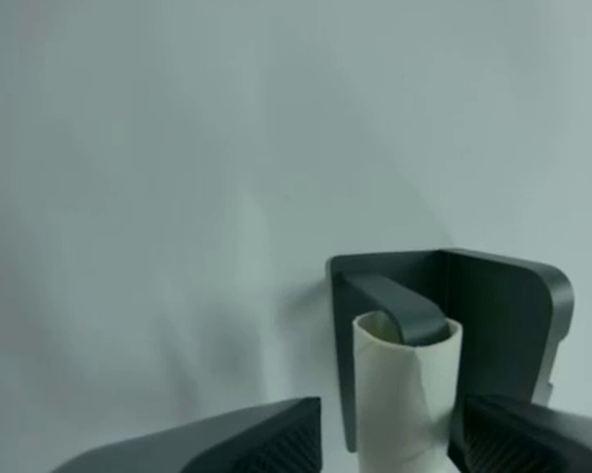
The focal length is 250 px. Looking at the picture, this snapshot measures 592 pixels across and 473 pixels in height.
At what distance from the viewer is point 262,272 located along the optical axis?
0.143 meters

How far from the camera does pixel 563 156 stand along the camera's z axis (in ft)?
0.427

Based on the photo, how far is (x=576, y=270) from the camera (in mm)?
130

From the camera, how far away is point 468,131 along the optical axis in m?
0.137

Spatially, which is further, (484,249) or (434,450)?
(484,249)

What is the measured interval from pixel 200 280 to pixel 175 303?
0.020 metres

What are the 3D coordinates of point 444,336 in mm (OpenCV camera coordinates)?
(49, 34, 68)

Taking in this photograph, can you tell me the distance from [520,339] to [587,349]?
0.228m

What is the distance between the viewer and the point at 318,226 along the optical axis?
5.60 inches

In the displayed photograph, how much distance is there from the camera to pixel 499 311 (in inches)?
3.54

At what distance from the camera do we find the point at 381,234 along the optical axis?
0.466 feet

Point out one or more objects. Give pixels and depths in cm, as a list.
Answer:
- old roll (403, 416): 6.1 cm

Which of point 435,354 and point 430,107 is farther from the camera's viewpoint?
point 430,107

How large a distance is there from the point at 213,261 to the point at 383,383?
0.359ft

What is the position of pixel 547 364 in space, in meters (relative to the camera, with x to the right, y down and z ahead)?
(0.105, 0.055, 0.060)

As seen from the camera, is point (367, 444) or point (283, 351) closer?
point (367, 444)

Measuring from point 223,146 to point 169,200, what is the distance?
41 millimetres

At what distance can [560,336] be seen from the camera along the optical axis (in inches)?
2.31
